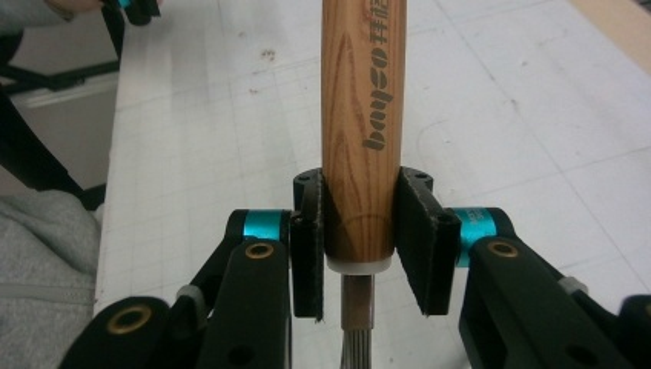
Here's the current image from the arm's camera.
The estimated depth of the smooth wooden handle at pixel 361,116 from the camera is 3.4 in.
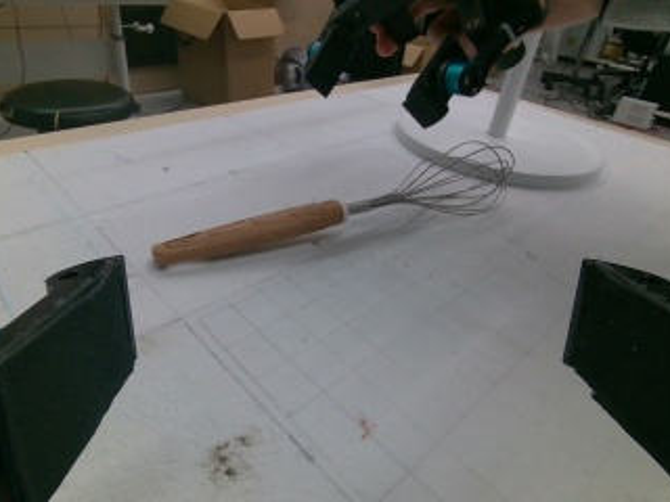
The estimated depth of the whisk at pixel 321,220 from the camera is 11.4 in.
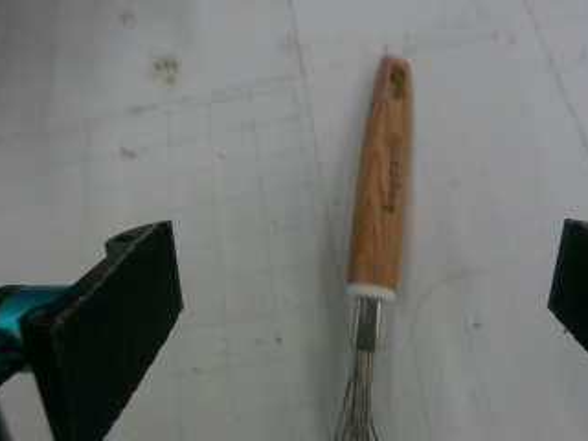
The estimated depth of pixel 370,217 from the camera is 6.3 in.
